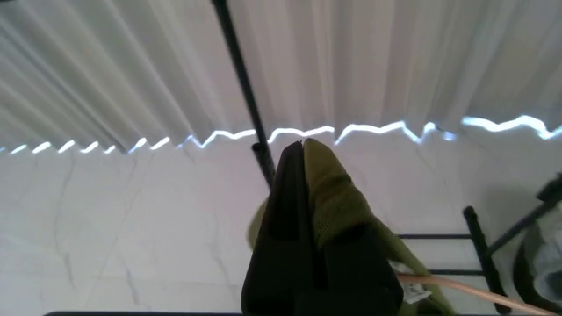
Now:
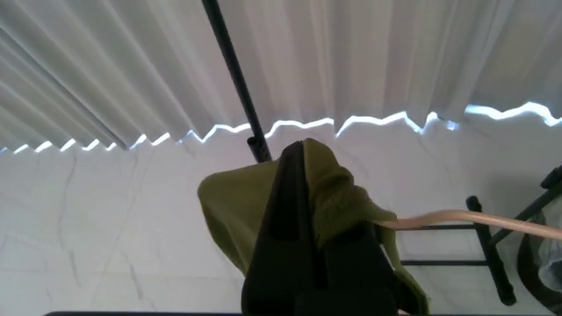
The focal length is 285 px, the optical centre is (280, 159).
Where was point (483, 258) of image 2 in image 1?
[479, 268]
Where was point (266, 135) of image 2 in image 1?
[268, 142]
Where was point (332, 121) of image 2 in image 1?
[332, 129]
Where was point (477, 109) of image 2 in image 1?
[473, 120]
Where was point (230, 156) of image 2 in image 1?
[230, 163]
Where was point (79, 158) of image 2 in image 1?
[77, 160]
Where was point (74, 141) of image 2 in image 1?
[73, 143]
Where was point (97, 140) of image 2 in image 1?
[96, 143]
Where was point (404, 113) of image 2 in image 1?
[402, 123]
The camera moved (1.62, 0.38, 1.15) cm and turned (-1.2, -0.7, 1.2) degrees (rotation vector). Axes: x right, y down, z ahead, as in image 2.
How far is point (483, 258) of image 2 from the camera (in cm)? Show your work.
Match in image 1: (479, 268)
Lens distortion: small
Corrected for the turn = (479, 268) rotated by (1.2, 0.7, -1.2) degrees = (485, 258)
Shift in x = 485 - 483 = 2 px, too small to triangulate
Depth by eye ≈ 106.9 cm
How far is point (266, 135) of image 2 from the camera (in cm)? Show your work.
Match in image 1: (268, 142)
Lens distortion: small
Corrected for the turn = (268, 142) rotated by (1.2, 0.7, -1.2) degrees = (271, 136)
Shift in x = 271 - 266 = 5 px, too small to triangulate
Depth by eye ≈ 161.1 cm
